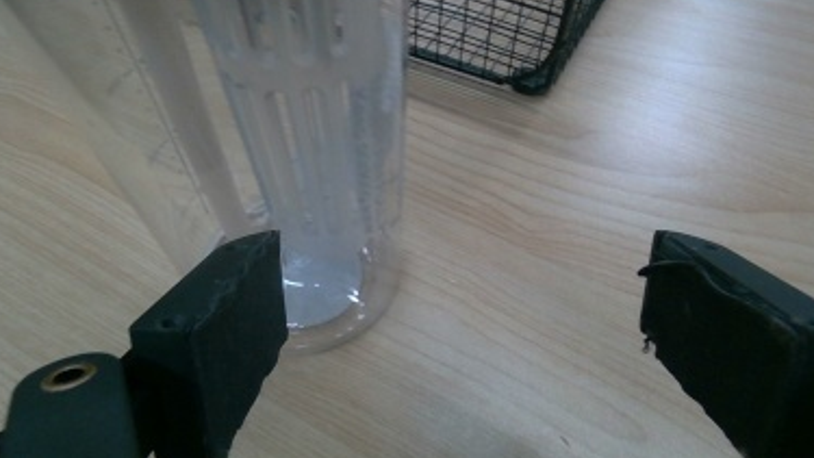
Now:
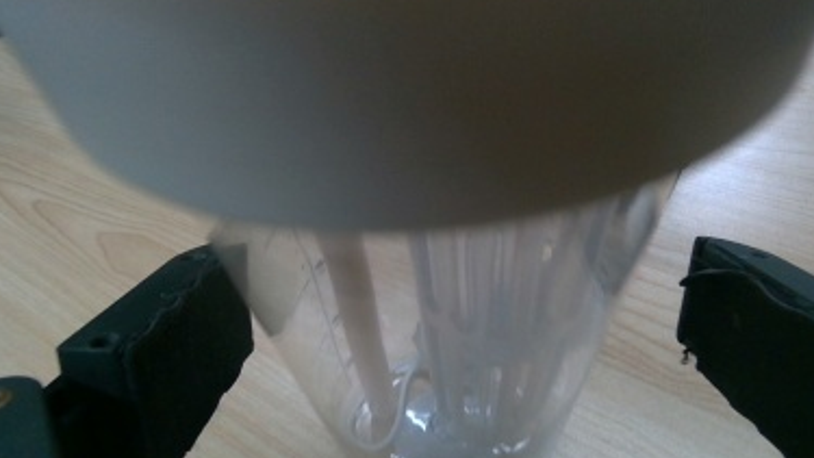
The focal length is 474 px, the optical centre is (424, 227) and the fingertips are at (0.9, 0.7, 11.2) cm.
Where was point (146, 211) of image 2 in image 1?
[17, 73]
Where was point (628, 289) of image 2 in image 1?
[489, 156]
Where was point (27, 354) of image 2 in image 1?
out of view
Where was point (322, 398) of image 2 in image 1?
[178, 238]
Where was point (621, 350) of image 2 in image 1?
[483, 212]
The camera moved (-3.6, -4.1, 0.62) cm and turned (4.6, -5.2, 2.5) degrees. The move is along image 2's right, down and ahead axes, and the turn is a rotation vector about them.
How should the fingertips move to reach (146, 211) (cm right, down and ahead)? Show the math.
Same point in image 1: (17, 73)
Lens distortion: small
With the camera's turn undone = (17, 73) rotated by (-4.6, 5.2, -2.5) degrees = (89, 138)
Disparity in y = 138 − 211 = -73 px
Pixels from centre = 138 − 227 = -89 px
Depth = (focal length × move down − pixels from centre × move ahead) / disparity = (474 × (-4.1) − (-89) × 0.62) / (-73) = (-1943.4 − (-55.18)) / (-73) = -1888.22 / (-73) = 25.9 cm
Right of the camera ≈ -15.4 cm
Down from the camera ≈ -0.9 cm
Offset = (right, down, depth) − fingertips = (-15.4, -0.9, 25.9) − (0.9, 0.7, 11.2) = (-16.3, -1.6, 14.7) cm
Between the fingers? no
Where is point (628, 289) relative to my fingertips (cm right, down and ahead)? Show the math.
Same point in image 1: (489, 156)
Lens distortion: small
With the camera's turn undone = (489, 156) rotated by (-4.6, 5.2, -2.5) degrees = (530, 190)
Disparity in y = 190 − 289 = -99 px
Pixels from centre = 190 − 227 = -37 px
Depth = (focal length × move down − pixels from centre × move ahead) / disparity = (474 × (-4.1) − (-37) × 0.62) / (-99) = (-1943.4 − (-22.94)) / (-99) = -1920.46 / (-99) = 19.4 cm
Right of the camera = (x − centre x) × depth / focal length = (628 − 424) × 19.4 / 474 = 8.3 cm
Down from the camera = (y − centre y) × depth / focal length = (289 − 227) × 19.4 / 474 = 2.5 cm
Offset = (right, down, depth) − fingertips = (8.3, 2.5, 19.4) − (0.9, 0.7, 11.2) = (7.4, 1.8, 8.2) cm
Between the fingers? no
